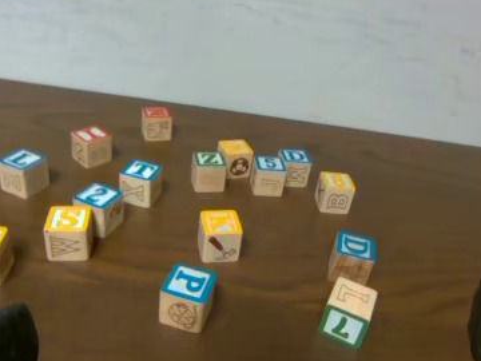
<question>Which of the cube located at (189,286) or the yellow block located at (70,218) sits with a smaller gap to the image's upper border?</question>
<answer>The yellow block</answer>
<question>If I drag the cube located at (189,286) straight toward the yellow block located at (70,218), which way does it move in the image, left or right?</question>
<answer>Left</answer>
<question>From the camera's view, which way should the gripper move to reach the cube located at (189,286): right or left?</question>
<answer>Left</answer>
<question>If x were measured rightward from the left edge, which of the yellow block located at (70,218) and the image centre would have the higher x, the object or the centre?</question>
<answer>The centre</answer>
